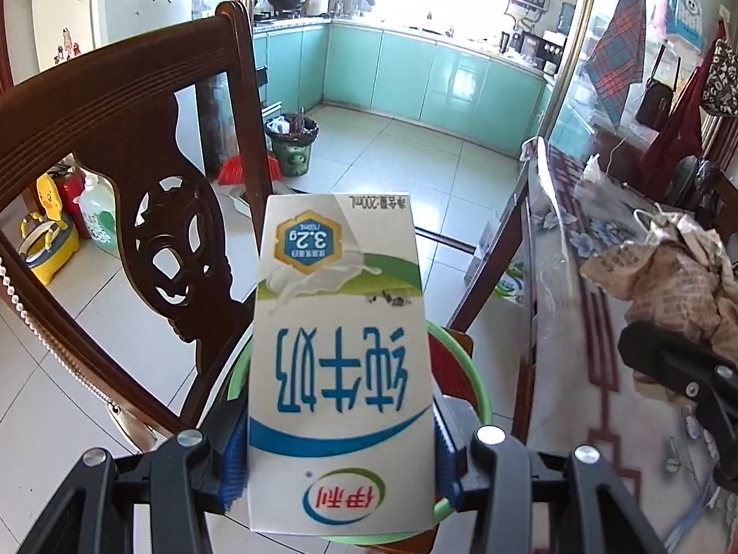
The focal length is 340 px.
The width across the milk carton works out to 5.0 cm.
